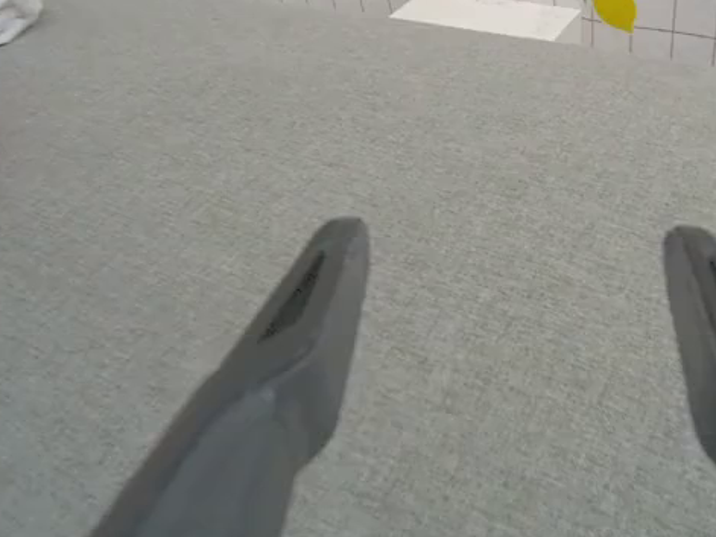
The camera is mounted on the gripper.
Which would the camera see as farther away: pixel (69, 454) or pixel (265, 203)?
pixel (265, 203)
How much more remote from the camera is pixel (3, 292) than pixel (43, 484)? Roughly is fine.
55 mm
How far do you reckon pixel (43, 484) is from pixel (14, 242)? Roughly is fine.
104 mm
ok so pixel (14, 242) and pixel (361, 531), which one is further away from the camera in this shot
pixel (14, 242)
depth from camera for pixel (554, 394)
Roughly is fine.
184 mm
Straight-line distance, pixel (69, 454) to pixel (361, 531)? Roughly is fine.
78 mm
